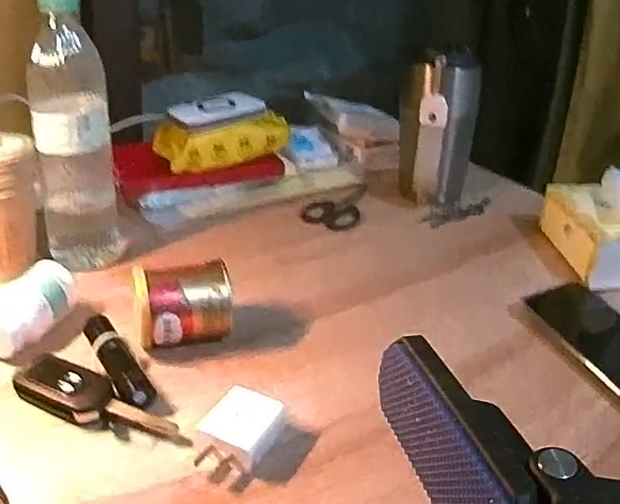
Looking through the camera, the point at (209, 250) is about 52 centimetres away.
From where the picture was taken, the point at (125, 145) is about 63 centimetres away.
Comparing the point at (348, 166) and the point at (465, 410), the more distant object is the point at (348, 166).
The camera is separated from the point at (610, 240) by 45 centimetres.
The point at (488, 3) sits 109 centimetres from the camera.
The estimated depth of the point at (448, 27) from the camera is 119 centimetres.
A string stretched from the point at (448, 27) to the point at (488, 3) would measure 12 centimetres.
